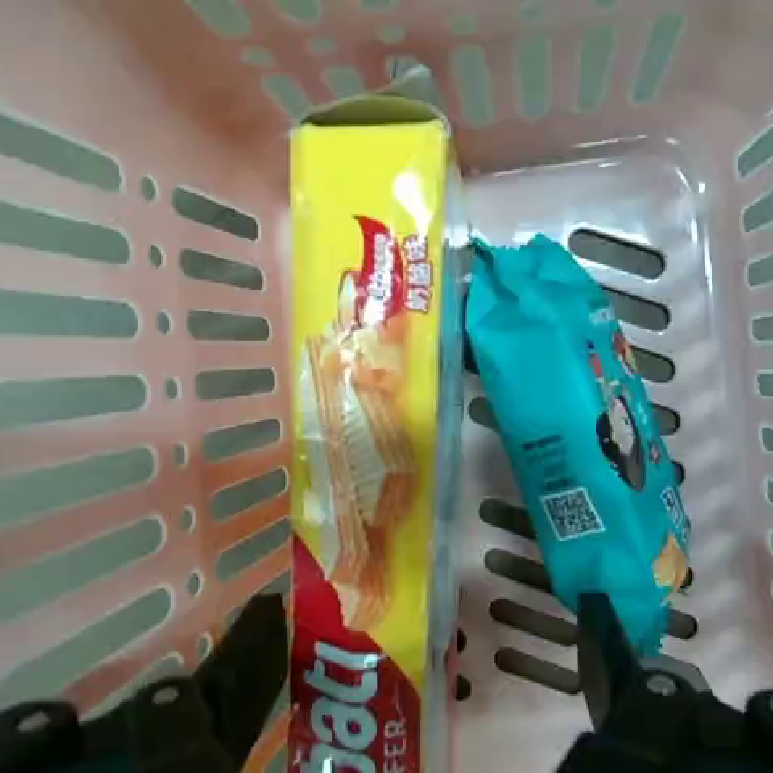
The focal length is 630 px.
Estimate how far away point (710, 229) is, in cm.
20.7
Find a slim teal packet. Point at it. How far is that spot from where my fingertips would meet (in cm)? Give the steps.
Where the fingertips would meet: pixel (435, 608), depth ≈ 15.6 cm
Slim teal packet: pixel (570, 437), depth ≈ 17.2 cm
Ahead = object depth - fingertip depth = 17.2 - 15.6 = 1.6 cm
Right of the fingertips ≈ 3.7 cm
Down from the fingertips ≈ -4.1 cm
Total distance = sqrt(ahead^2 + right^2 + down^2) = sqrt(1.6^2 + 3.7^2 + (-4.1)^2) = 5.7 cm
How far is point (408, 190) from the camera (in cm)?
12.6
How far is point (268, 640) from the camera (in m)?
0.13
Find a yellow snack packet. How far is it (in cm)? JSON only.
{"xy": [372, 421], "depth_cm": 12.7}
